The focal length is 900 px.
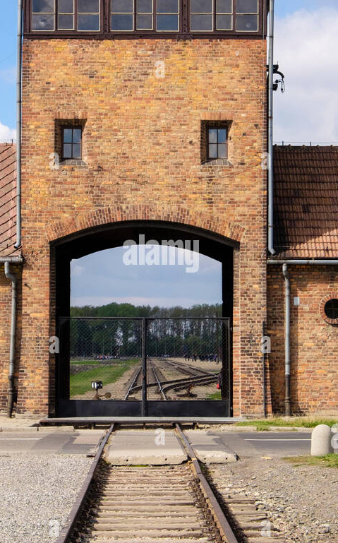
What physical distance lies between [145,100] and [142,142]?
1.02 m

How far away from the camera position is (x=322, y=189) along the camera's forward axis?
24093 millimetres

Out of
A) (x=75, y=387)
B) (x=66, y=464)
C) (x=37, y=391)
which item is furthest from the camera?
(x=75, y=387)

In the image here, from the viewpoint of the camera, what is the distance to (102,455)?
1520 centimetres

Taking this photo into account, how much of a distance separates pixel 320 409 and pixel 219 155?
6.76 metres

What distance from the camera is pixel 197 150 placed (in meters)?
22.2

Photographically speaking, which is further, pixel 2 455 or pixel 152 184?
pixel 152 184

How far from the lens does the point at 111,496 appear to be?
11378 millimetres

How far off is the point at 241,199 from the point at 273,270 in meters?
1.92

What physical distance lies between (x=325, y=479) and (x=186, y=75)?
40.2 feet

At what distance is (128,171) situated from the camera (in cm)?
2225

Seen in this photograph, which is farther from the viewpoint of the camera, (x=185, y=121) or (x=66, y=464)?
(x=185, y=121)

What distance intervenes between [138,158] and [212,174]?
6.05ft

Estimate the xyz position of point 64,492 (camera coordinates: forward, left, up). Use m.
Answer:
(11.52, 1.34, -2.83)

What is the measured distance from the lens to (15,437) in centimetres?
1853

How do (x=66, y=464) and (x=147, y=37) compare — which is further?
(x=147, y=37)

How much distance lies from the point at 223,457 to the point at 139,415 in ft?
25.2

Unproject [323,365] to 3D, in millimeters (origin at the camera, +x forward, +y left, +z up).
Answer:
(22124, -3780, -2296)

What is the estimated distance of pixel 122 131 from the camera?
22286 mm

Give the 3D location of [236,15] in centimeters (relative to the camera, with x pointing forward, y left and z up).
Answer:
(2242, -167, 631)

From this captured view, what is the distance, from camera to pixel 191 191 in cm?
2220

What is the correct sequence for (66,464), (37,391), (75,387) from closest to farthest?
(66,464) → (37,391) → (75,387)

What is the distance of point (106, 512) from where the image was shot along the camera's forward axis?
1023 cm
